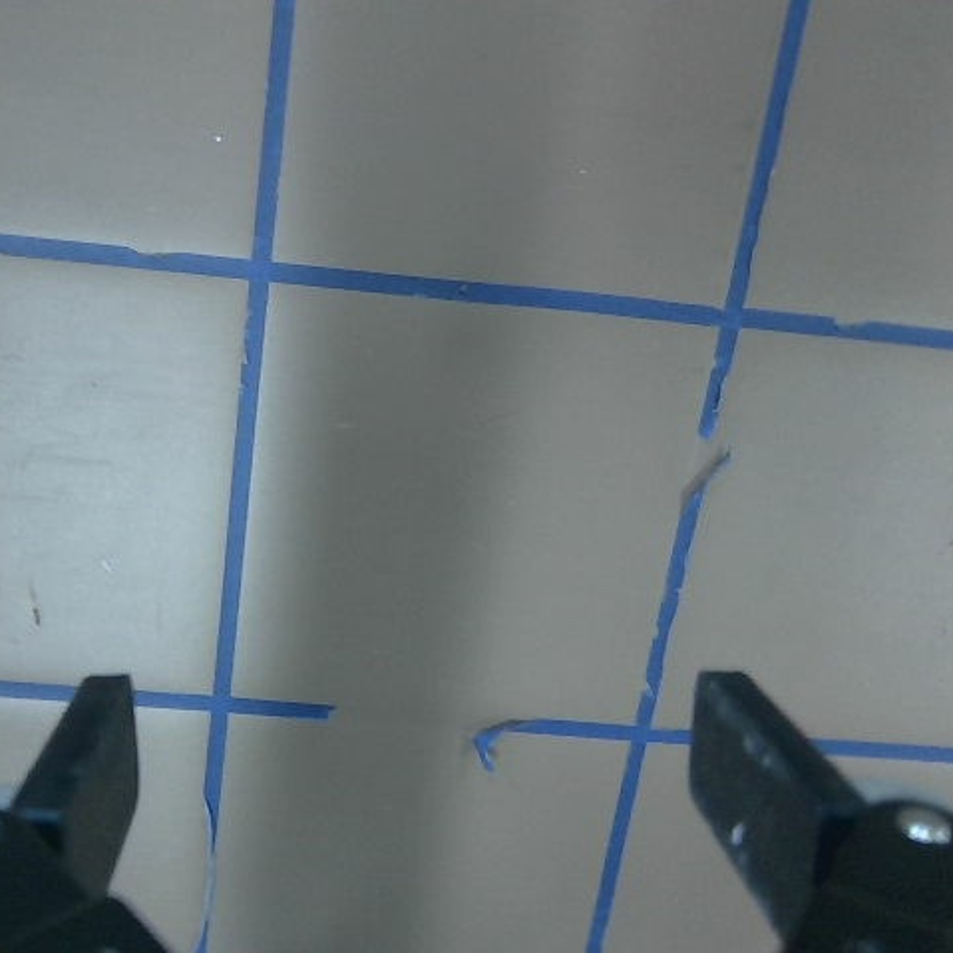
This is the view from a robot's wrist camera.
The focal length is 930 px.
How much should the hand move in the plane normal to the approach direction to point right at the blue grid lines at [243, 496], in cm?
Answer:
Left 7 centimeters, down 4 centimeters
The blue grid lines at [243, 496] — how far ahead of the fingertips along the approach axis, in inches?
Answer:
13 inches
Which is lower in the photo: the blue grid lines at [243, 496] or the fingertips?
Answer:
The fingertips
